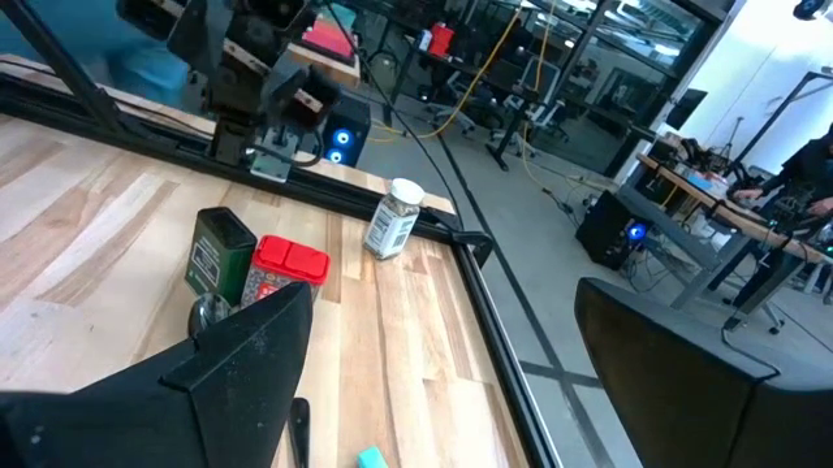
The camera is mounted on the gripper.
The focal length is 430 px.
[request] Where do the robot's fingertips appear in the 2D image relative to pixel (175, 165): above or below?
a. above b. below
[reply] b
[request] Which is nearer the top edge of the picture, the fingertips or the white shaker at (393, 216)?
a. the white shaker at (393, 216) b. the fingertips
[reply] a
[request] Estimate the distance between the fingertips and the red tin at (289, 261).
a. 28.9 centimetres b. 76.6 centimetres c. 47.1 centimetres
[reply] a
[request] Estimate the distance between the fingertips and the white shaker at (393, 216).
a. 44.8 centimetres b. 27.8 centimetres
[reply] a
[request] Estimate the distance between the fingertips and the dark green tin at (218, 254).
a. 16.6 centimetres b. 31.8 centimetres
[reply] b
